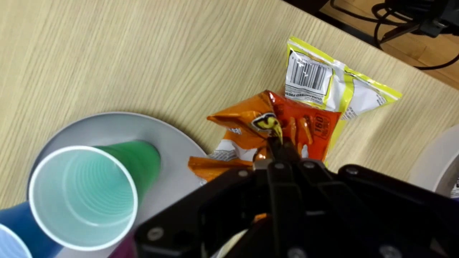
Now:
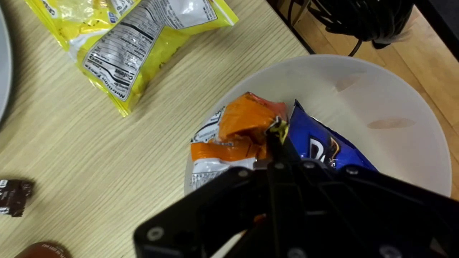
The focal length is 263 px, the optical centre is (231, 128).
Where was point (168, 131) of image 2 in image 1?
hidden
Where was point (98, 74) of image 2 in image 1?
hidden
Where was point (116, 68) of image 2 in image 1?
hidden
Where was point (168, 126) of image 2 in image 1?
hidden
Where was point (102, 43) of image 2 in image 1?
hidden
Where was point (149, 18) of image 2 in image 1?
hidden
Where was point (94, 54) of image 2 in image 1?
hidden
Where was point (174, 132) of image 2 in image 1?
hidden
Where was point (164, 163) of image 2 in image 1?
hidden
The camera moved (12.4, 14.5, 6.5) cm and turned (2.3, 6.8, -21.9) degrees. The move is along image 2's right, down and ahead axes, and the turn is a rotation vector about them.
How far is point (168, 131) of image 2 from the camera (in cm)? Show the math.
Same point in image 1: hidden, so can't triangulate
Depth ~ 28.3 cm
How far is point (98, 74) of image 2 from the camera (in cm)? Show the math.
Same point in image 1: hidden, so can't triangulate
Depth ~ 23.5 cm
